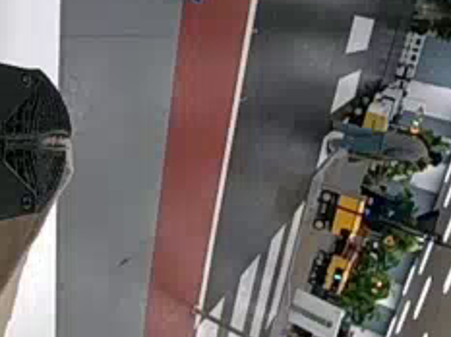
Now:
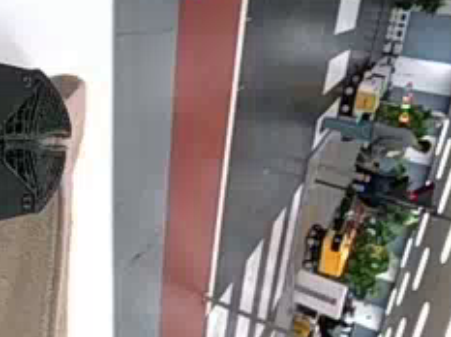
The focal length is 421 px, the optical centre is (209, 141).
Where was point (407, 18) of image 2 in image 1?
[422, 43]
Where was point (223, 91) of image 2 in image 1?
[224, 101]
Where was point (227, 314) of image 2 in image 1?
[217, 330]
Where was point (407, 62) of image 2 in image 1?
[419, 87]
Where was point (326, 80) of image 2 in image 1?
[334, 99]
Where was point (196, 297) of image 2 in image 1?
[185, 309]
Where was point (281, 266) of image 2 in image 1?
[277, 284]
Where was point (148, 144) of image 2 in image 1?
[141, 148]
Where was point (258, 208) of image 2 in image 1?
[256, 222]
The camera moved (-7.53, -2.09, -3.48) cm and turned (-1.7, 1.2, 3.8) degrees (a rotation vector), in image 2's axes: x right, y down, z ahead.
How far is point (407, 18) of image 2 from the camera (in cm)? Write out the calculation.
In image 1: (422, 43)
Lens distortion: small
With the camera's turn undone = (422, 43) rotated by (1.7, -1.2, -3.8) degrees = (405, 17)
Disparity in x = 405 − 407 = -2 px, too small to triangulate
Depth by eye ≈ 1256.4 cm
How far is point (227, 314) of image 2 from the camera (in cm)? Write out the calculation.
In image 1: (217, 330)
Lens distortion: small
With the camera's turn undone = (217, 330) rotated by (1.7, -1.2, -3.8) degrees = (220, 314)
Disparity in x = 220 − 227 = -7 px, too small to triangulate
Depth by eye ≈ 442.8 cm
